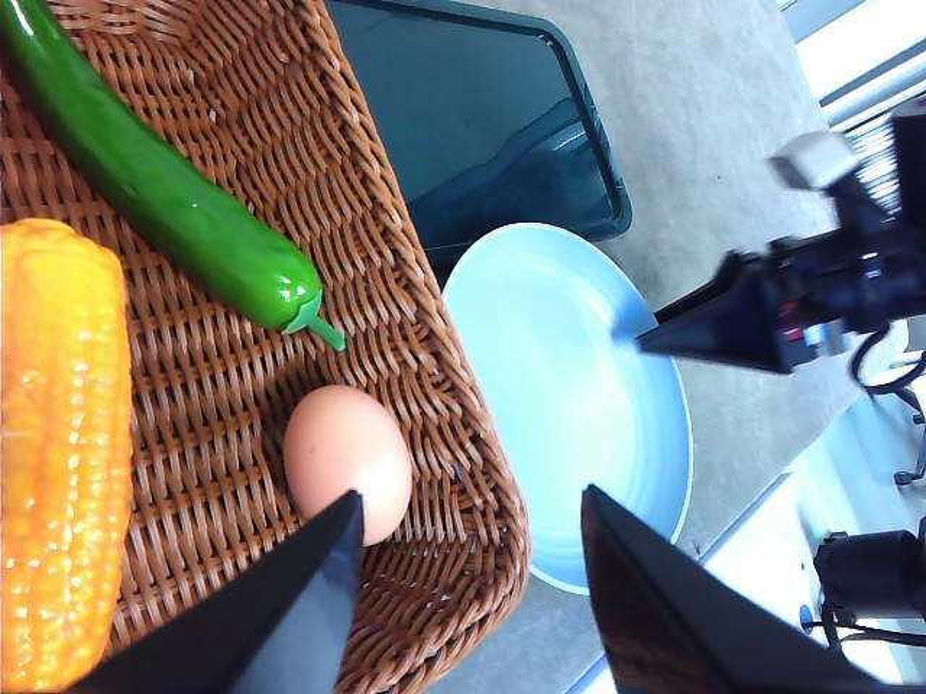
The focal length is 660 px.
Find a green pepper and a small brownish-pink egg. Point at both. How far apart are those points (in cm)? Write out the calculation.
Green pepper: pixel (159, 188), depth ≈ 22.9 cm
Small brownish-pink egg: pixel (349, 459), depth ≈ 23.2 cm
Gap in the image plane ≈ 11.4 cm
Depth gap = 23.2 - 22.9 = 0.3 cm
Distance = √(gap in the image plane² + depth gap²) = √(11.4² + 0.3²) = 11.4 cm
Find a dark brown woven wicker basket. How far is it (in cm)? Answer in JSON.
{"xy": [433, 363], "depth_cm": 26.1}
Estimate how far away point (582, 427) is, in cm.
38.6
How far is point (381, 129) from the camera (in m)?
0.349
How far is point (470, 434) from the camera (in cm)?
25.9
